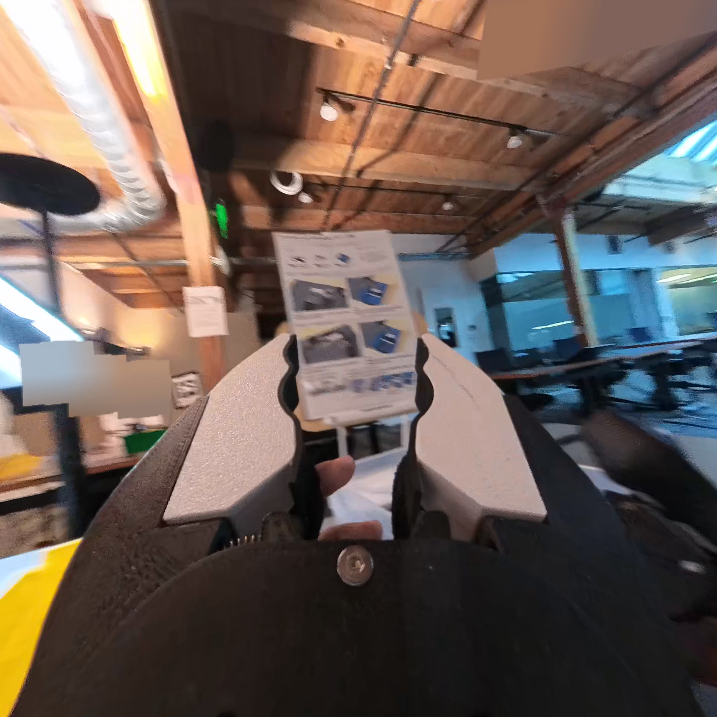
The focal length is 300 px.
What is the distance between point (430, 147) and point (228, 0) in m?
2.45

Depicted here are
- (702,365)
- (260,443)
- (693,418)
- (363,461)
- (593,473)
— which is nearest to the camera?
(260,443)

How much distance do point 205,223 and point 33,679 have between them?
319.6cm

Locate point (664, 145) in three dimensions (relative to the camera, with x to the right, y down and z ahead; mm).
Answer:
(3299, -2293, 3243)

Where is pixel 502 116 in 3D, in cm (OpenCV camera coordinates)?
(156.4, -262.0, 326.0)

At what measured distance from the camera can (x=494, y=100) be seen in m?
3.03

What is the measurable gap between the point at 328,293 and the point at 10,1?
1949 millimetres

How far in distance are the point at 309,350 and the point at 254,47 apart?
2891 mm

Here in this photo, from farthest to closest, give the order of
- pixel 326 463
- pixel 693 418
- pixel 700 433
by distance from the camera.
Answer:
pixel 693 418 → pixel 700 433 → pixel 326 463

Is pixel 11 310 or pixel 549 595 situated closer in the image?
pixel 549 595

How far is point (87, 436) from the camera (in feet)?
4.98

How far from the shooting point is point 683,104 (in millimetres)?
3007

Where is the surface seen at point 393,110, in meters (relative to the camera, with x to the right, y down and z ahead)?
(0.341, -2.449, 2.968)

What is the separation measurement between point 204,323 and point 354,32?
2367 mm

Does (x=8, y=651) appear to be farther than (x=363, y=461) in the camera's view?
No

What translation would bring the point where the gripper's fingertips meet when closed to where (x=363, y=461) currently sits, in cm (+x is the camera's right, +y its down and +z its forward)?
(1.4, 25.5, 57.3)

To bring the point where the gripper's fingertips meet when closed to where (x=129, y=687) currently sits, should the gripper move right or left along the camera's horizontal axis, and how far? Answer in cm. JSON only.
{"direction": "left", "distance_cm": 2.8}

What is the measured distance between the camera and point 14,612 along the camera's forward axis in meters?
0.25

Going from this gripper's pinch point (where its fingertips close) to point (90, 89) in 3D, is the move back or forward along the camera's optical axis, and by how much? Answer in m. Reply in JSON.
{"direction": "forward", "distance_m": 1.458}

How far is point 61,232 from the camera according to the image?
2753mm

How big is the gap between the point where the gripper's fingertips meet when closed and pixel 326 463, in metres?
0.06

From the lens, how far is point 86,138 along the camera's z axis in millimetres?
2474

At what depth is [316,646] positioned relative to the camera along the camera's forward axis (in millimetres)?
41

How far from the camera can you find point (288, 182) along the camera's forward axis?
3.33m

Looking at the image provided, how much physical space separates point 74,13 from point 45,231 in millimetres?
1074

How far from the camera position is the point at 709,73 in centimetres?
289.4

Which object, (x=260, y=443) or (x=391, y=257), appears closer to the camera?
(x=260, y=443)
